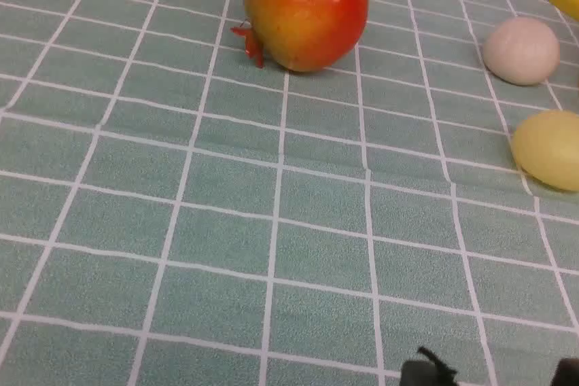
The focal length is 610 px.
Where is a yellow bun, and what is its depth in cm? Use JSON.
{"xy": [563, 151], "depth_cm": 33.3}
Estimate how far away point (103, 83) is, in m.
0.36
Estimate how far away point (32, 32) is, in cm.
38.2
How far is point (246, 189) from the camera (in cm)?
31.5
